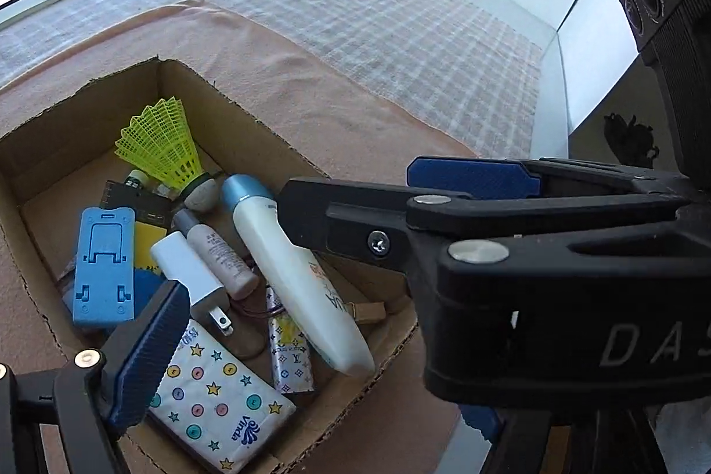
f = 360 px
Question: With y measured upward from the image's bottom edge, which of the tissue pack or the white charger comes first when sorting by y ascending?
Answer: The tissue pack

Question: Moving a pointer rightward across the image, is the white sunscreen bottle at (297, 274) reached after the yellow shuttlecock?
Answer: Yes

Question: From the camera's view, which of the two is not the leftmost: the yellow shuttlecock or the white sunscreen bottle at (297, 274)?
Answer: The white sunscreen bottle

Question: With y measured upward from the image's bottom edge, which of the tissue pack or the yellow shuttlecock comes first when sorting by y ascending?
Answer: The tissue pack

